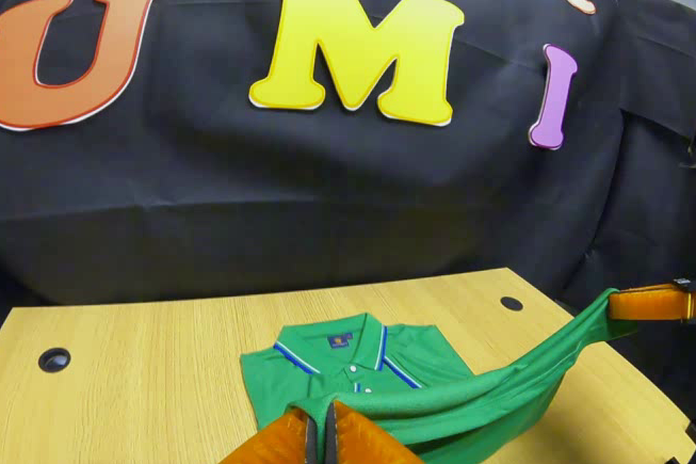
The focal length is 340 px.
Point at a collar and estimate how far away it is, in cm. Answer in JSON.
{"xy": [304, 339], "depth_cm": 46.0}
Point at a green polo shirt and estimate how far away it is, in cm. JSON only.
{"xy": [389, 368], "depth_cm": 42.2}
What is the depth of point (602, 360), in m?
0.456
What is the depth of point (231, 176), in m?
0.459
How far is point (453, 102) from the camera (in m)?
0.497
